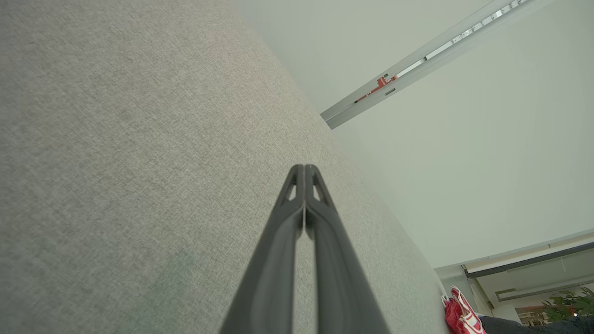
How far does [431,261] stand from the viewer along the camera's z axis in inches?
44.15

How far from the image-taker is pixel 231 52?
0.289 meters

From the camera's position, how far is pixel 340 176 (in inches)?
14.31

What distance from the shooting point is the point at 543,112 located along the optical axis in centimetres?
65.2

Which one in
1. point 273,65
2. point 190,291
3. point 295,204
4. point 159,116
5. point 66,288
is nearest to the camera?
point 295,204

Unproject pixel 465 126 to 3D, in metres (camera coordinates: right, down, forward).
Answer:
(0.548, -0.105, 0.725)

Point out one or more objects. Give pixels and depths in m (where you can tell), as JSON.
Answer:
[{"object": "potted plant", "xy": [568, 302]}, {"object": "garment", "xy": [461, 315], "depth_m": 0.477}]

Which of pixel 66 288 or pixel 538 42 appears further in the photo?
pixel 538 42

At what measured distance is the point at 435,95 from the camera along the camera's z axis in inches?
27.23

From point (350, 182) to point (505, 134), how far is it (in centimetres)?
67.8

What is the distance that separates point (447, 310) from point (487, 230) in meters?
0.641

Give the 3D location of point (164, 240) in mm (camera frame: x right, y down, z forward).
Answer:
(-84, 52, 142)

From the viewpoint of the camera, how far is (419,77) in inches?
26.55

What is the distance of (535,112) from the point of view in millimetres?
657

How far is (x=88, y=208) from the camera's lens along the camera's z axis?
0.393 ft

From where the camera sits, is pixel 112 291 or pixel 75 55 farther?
pixel 75 55

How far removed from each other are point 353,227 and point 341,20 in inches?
22.97

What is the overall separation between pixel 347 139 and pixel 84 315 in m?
0.801
